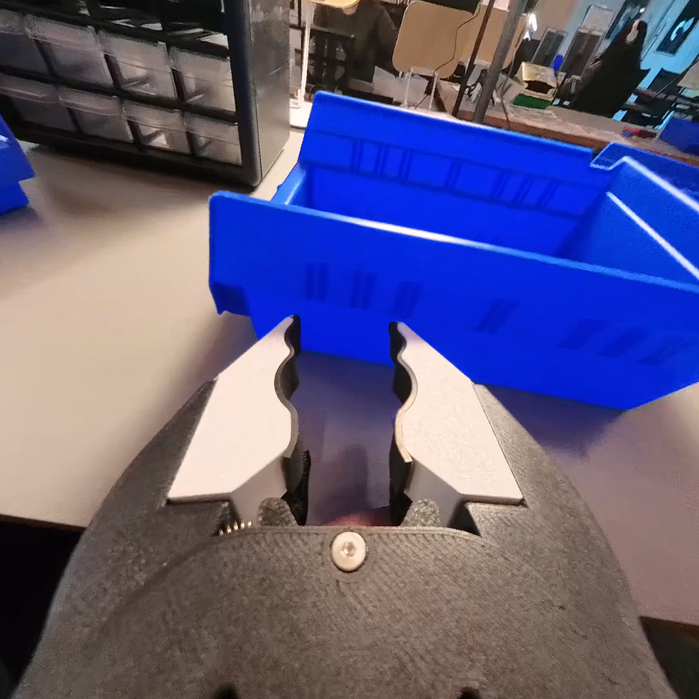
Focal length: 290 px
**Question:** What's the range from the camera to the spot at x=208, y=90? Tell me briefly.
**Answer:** The estimated depth of the spot at x=208, y=90 from the camera is 0.276 m.

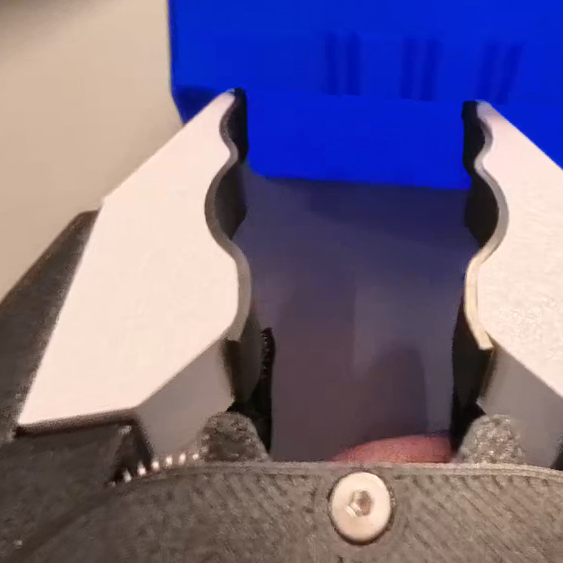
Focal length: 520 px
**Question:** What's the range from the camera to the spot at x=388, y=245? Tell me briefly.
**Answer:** The estimated depth of the spot at x=388, y=245 from the camera is 0.187 m.

